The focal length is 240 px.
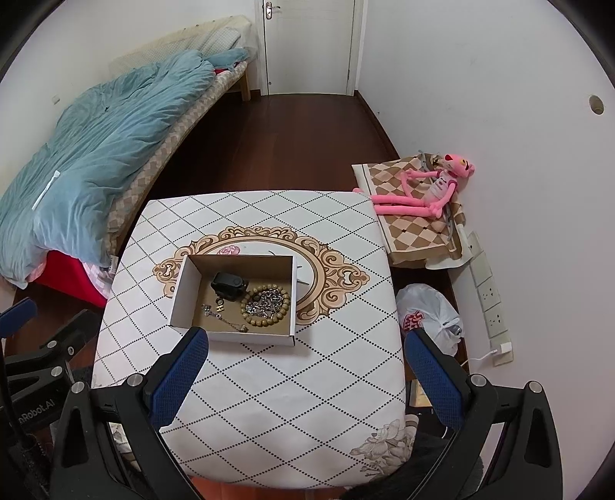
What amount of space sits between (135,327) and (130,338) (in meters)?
0.025

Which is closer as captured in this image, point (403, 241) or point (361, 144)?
point (403, 241)

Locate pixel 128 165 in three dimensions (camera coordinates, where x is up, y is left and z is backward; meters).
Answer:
(0.282, 0.524, -0.513)

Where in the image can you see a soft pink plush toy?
(427,190)

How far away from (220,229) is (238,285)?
17.8 cm

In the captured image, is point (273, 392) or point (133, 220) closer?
point (273, 392)

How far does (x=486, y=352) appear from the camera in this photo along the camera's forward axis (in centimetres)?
54.8

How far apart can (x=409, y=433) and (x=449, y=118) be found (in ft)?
3.286

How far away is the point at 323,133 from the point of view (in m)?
1.497

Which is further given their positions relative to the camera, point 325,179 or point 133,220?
point 325,179

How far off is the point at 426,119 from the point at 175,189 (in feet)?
4.518

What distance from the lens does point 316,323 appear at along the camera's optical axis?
365 mm

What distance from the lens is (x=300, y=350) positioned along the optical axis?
1.118ft

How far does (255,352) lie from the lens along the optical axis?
1.108 ft

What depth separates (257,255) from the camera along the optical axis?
346 mm

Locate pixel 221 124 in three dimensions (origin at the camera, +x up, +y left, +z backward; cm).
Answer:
(110.3, 67.7, -160.0)

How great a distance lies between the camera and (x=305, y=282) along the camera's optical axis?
402mm

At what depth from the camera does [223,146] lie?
1407mm
